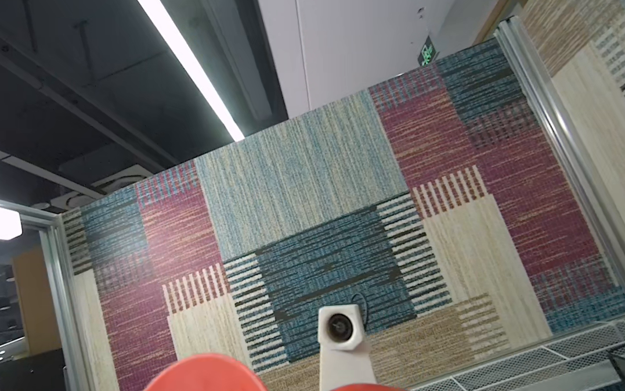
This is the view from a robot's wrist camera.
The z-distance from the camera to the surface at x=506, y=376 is 67.9 cm.
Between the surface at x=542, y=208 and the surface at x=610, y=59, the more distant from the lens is the surface at x=542, y=208.
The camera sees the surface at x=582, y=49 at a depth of 69.0 cm.
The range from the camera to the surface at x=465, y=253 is 77.0 cm.
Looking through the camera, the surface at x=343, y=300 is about 75.7 cm away.
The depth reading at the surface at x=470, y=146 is 80.6 cm.
